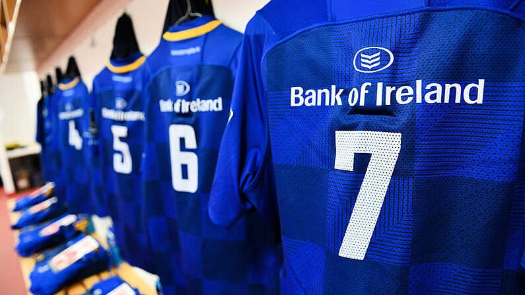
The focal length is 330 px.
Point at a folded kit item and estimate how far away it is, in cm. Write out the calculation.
Pixel: (49, 234)
Endpoints: (16, 248), (86, 218)
Apparent size = √((86 − 16)² + (248 − 218)²) = 76 px
Actual size ≈ 26.0 cm
Distance from the camera = focal length × actual size ÷ apparent size = 330 × 26.0 ÷ 76 = 112.9 cm
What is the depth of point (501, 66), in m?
0.280
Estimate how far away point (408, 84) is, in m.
0.301
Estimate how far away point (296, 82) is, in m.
0.359
